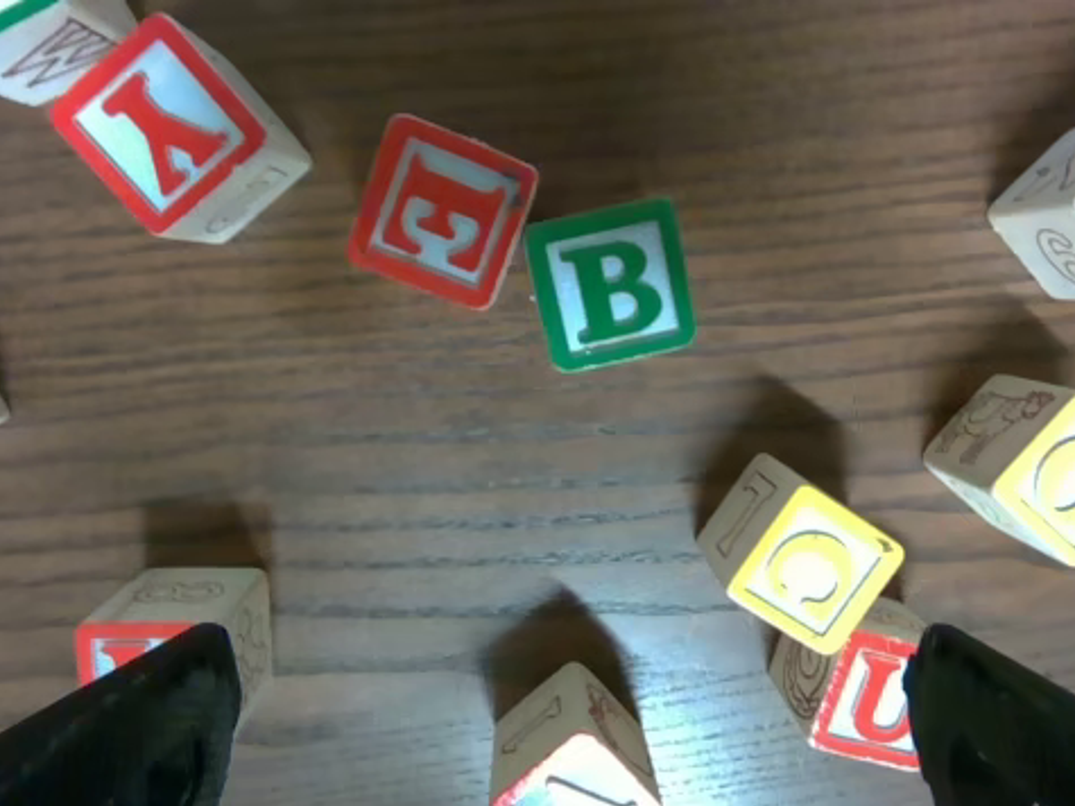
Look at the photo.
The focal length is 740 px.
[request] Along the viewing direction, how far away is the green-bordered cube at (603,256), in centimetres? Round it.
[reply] 14 centimetres
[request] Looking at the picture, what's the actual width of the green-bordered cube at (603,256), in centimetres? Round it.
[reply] 3 centimetres
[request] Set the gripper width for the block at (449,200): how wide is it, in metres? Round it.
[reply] 0.03 metres
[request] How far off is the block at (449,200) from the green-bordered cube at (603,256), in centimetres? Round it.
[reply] 3 centimetres
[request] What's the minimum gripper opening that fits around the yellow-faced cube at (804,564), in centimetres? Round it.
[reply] 4 centimetres
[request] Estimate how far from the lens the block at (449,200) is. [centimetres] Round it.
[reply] 14 centimetres
